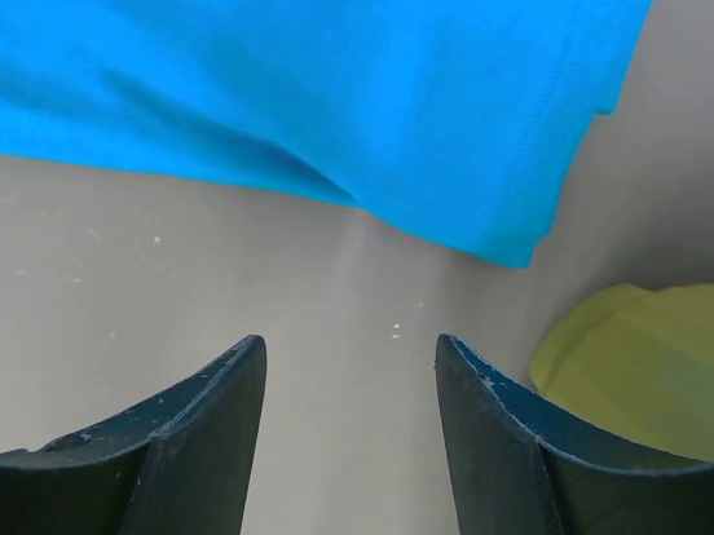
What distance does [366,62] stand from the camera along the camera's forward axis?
190 millimetres

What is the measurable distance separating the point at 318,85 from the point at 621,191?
0.148 metres

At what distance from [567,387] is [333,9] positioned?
18.1cm

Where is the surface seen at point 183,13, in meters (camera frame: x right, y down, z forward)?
(-0.059, -0.086, 0.171)

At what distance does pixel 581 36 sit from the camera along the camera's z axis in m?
0.195

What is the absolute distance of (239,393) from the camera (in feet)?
0.371

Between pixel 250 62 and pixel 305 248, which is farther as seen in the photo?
pixel 305 248

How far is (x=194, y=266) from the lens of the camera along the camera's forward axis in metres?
0.205

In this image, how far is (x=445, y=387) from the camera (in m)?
0.132

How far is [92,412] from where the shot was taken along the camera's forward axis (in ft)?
0.715

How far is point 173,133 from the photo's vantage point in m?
0.180

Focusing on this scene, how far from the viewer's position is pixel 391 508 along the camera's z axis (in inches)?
10.86

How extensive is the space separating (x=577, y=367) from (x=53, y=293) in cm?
21.8

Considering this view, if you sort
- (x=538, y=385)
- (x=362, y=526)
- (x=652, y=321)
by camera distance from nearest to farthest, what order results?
(x=652, y=321), (x=538, y=385), (x=362, y=526)

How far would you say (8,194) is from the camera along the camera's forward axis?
0.181 meters

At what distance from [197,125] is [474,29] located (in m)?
0.109

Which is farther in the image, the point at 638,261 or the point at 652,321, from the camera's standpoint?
the point at 638,261

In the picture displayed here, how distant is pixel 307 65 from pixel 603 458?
0.164m

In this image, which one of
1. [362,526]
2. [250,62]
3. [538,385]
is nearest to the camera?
[250,62]

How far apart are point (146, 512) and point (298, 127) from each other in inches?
5.87

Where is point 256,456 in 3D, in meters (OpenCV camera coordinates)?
(-0.049, 0.092, 0.244)

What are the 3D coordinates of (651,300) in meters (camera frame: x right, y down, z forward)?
(0.129, 0.014, 0.219)

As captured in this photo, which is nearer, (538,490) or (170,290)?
(538,490)
